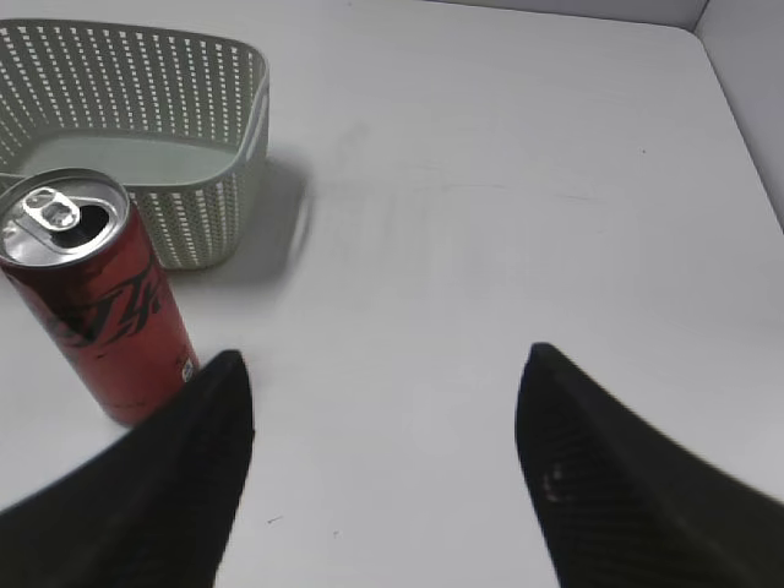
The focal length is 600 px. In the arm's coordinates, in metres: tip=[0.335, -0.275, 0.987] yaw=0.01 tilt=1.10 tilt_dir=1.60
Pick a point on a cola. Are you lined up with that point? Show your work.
Cola: pixel (104, 308)
Where the gripper would land, going straight down: below the picture
Offset right in the picture ~ -0.118 m
Offset up in the picture ~ 0.091 m
Picture right, in the arm's axes = (cos(yaw), sin(yaw)) = (cos(0.01), sin(0.01)) = (1.000, 0.010)
Picture up, in the arm's axes = (-sin(yaw), cos(yaw)) = (-0.010, 1.000)
Move = offset right * picture right + offset up * picture up = -0.118 * (1.000, 0.010) + 0.091 * (-0.010, 1.000) = (-0.119, 0.090) m
Goal = tip + move = (0.335, -0.275) + (-0.119, 0.090) = (0.216, -0.185) m
Distance to move = sqrt((-0.119)**2 + 0.090**2) = 0.149 m
Lined up (within 0.02 m)? 0.149 >= 0.02, so no
